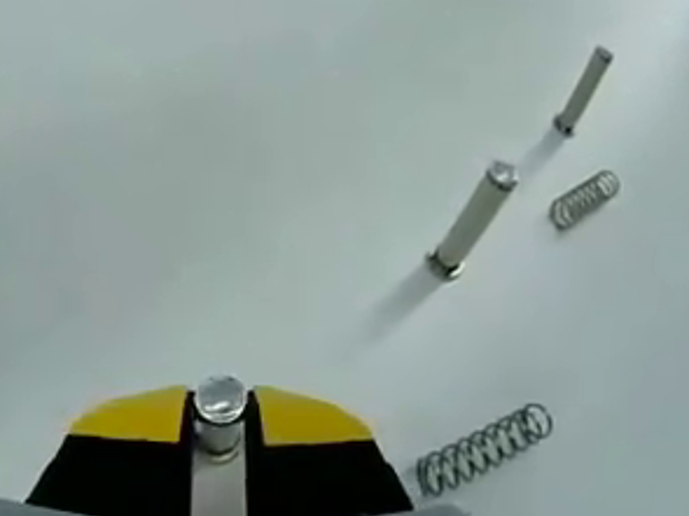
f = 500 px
Question: From where the camera sits, does the point at (204, 12) lie nearer than the pin near (220, 400)?
Answer: Nope

Question: What's nearer the camera in this picture, the point at (620, 304) or the point at (545, 470)?
Answer: point at (545, 470)

Question: What's the depth to the point at (166, 61)? (in mm) No need to be exact.
Answer: 243

Question: Please verify whether the lens is less than 300 millimetres from the point at (211, 505).
Answer: Yep

Question: The point at (12, 38) — depth? (in mm) No need to be exact.
Answer: 232

